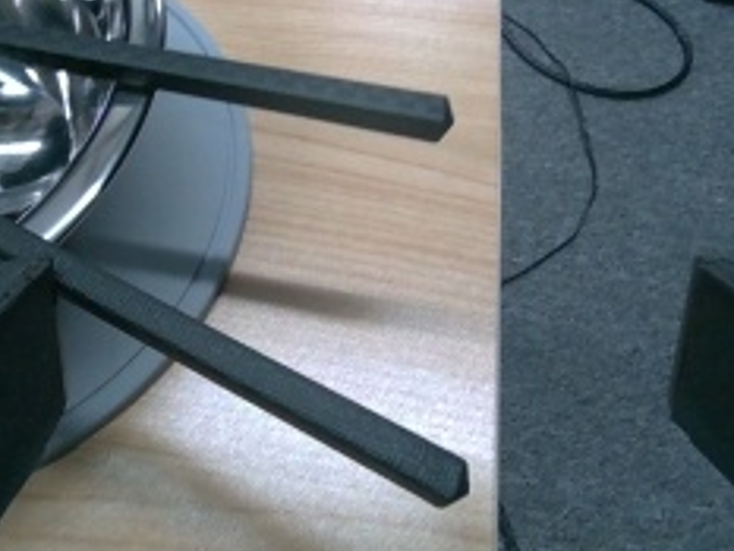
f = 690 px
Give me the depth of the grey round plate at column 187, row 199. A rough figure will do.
16 cm
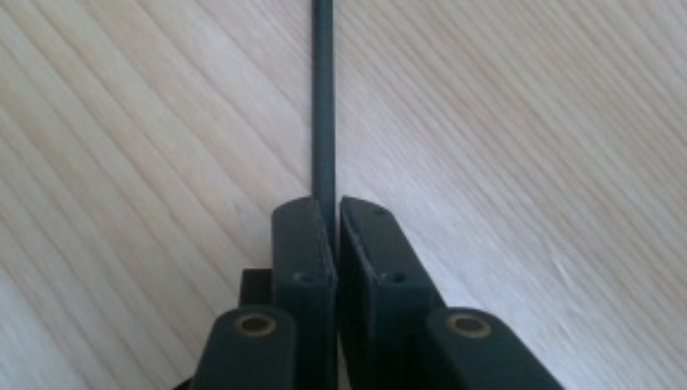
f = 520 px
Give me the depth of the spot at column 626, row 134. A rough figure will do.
13 cm
